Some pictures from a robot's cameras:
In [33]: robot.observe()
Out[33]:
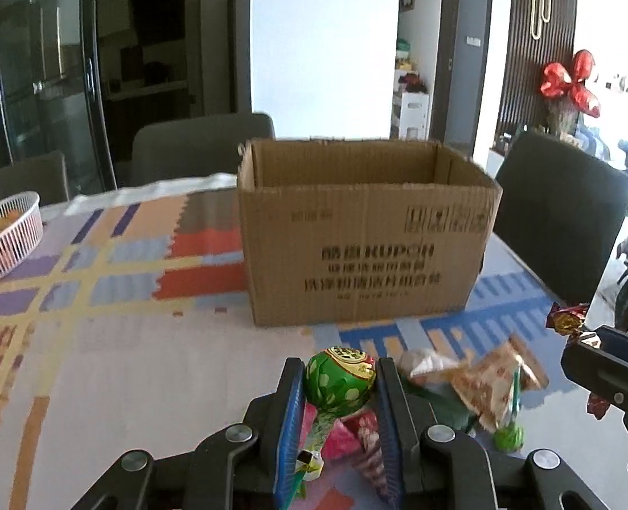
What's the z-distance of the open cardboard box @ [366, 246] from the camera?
29.7 cm
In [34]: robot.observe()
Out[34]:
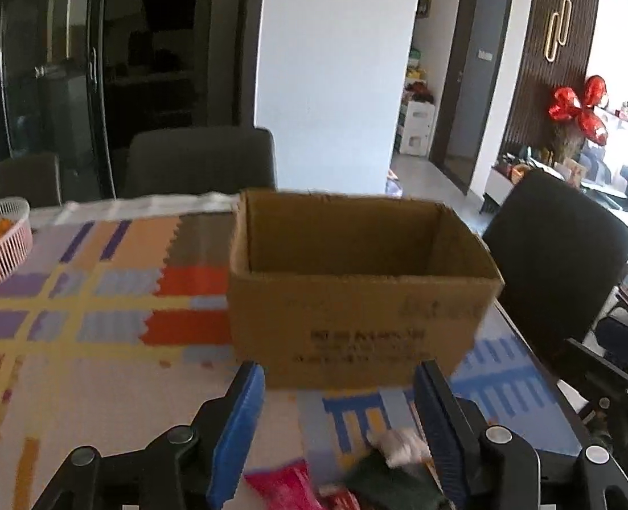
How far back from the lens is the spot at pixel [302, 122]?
135.8 cm
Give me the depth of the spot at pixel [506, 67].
203.9 cm
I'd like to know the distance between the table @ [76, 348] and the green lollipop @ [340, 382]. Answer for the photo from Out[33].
34.9 cm
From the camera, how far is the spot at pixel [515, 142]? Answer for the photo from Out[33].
77.9 cm
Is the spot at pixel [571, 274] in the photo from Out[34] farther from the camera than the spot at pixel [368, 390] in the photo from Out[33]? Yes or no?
yes
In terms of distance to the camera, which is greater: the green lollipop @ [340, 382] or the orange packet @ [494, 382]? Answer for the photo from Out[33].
the orange packet
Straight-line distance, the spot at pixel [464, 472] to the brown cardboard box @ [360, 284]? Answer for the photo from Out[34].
19.5 cm
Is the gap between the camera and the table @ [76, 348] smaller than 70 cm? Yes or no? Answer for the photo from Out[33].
yes
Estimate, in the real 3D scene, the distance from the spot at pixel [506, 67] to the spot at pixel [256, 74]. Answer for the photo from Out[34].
195.1 cm
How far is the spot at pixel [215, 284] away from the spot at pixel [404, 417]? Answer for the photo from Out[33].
35.7 cm
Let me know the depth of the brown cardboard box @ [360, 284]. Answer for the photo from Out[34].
25.6 cm
